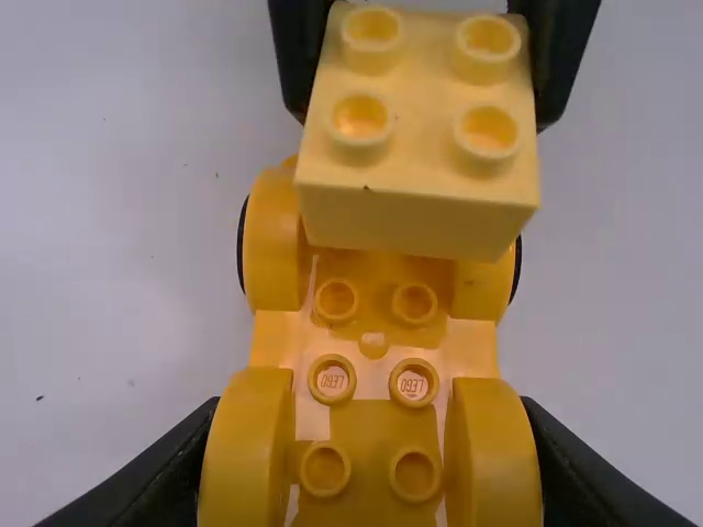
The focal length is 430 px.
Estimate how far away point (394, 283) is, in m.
0.09
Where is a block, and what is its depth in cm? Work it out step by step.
Location: (419, 158)
Edges: (305, 123), (535, 141)
Apparent span = √((535 − 305)² + (141 − 123)²) = 231 px
True span ≈ 3.2 cm
Distance from the camera = focal length × true span / apparent span = 430 × 3.2 / 231 = 6.0 cm
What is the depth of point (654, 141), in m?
0.14
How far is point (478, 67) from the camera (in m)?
0.06
